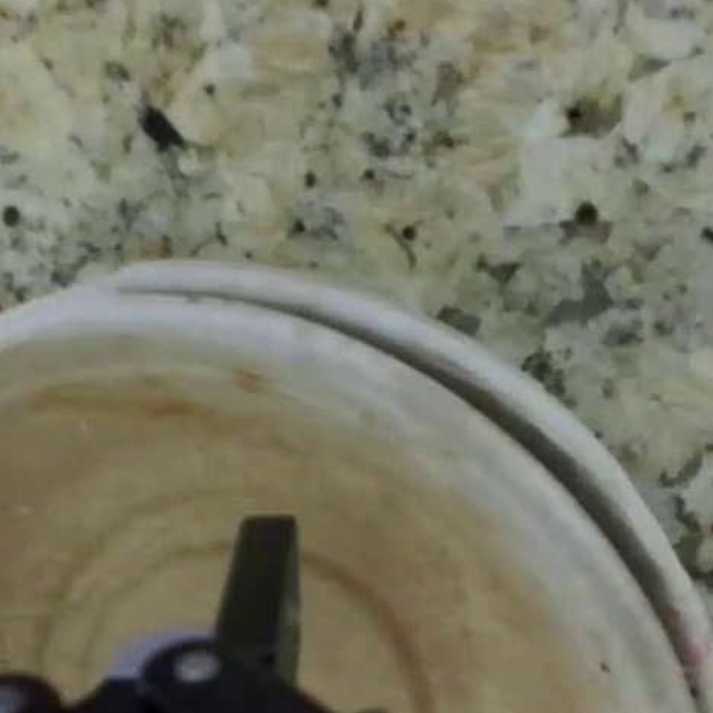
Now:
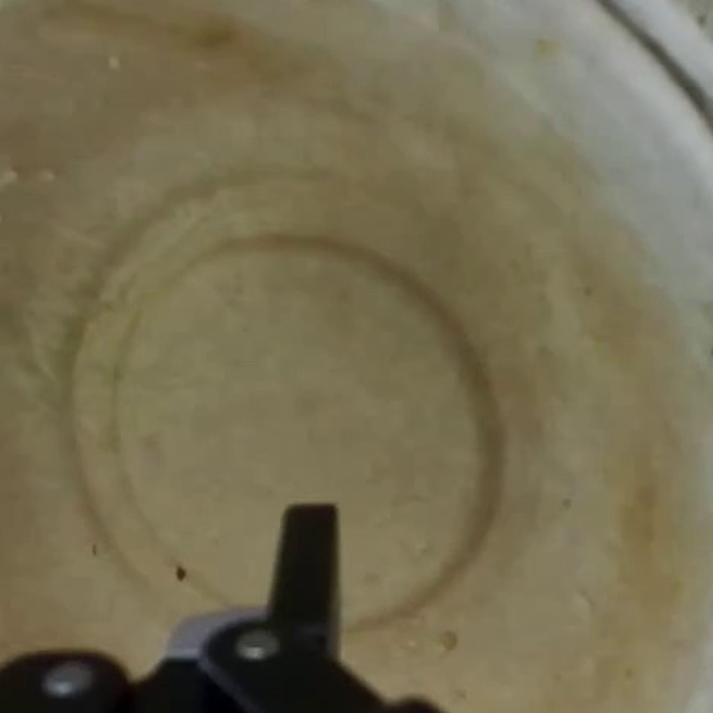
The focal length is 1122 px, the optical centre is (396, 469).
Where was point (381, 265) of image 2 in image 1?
[318, 561]
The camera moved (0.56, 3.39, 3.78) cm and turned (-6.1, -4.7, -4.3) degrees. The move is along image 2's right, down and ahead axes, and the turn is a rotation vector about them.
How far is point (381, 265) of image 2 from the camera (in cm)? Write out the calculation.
Same point in image 1: (318, 561)
Lens distortion: small
With the camera's turn undone = (318, 561) rotated by (6.1, 4.7, 4.3) degrees = (408, 439)
Shift in y = 439 - 265 = 174 px
Pixels from centre = 439 - 469 = -30 px
Depth = (focal length × move down - pixels from centre × move ahead) / shift = (1122 × 3.39 - (-30) × 3.78) / 174 = (3803.58 - (-113.4)) / 174 = 3916.98 / 174 = 22.5 cm
